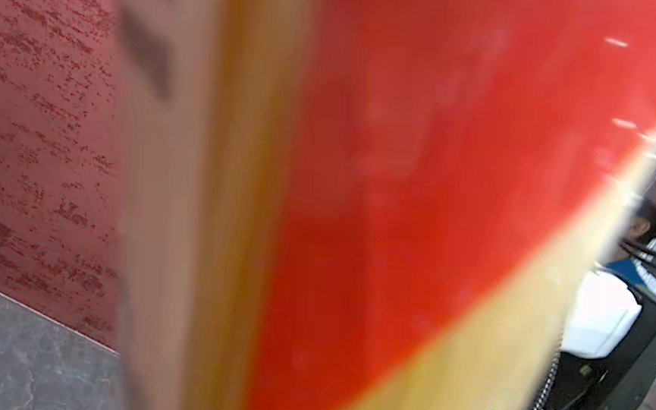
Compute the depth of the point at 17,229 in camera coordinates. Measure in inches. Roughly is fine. Its depth is about 25 in.
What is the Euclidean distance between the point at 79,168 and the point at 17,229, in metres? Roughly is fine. I'd say 0.12 m.
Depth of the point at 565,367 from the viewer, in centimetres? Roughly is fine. 44 cm.
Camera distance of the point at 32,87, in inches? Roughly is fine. Around 23 in.
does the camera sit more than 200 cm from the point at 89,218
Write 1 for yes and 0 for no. 0
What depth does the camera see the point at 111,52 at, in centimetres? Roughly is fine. 58 cm from the camera.
